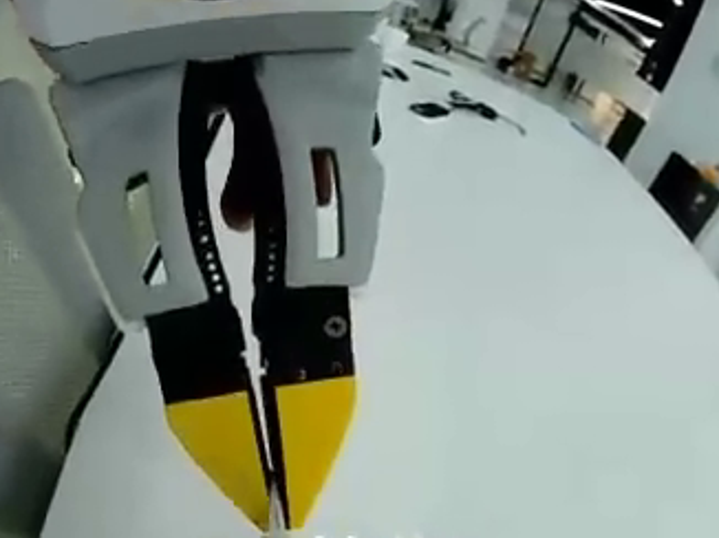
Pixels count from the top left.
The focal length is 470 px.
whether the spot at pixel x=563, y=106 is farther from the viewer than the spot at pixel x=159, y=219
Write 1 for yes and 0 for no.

1

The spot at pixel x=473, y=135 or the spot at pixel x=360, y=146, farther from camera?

the spot at pixel x=473, y=135

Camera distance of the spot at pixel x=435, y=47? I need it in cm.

514.9 centimetres

